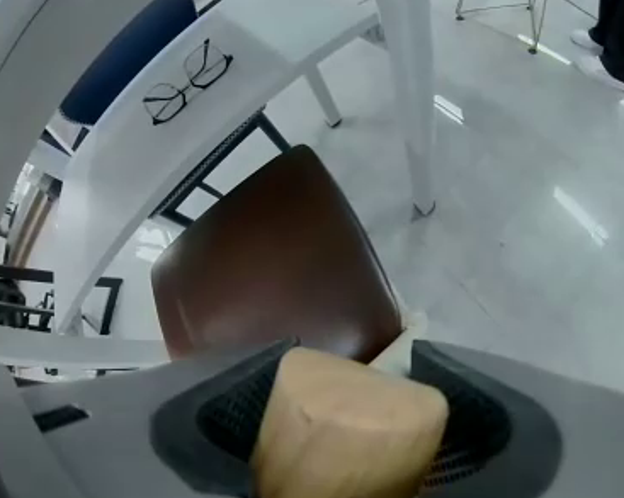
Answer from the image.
Please compute the straight-line distance between the spot at (x=550, y=58) and the spot at (x=555, y=145). [cm] Return JSON.
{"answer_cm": 46.3}

Where along the depth axis is the spot at (x=167, y=191), counting from the camera? [cm] Return JSON.
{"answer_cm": 28.4}

How far into the scene is the spot at (x=213, y=92), counting from the camera? [cm] Return JSON.
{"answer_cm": 28.4}

Estimate the camera's range to the spot at (x=584, y=198). [cm] Return JSON.
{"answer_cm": 48.5}

From where this photo was taken, how far away is the spot at (x=215, y=41)? [cm] Return JSON.
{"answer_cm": 33.9}

Camera-wise, the spot at (x=550, y=58) or the spot at (x=153, y=31), which is closer? Return JSON.
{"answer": "spot at (x=153, y=31)"}

How far away from the viewer does the spot at (x=555, y=145) sit? [cm] Return JSON.
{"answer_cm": 54.5}

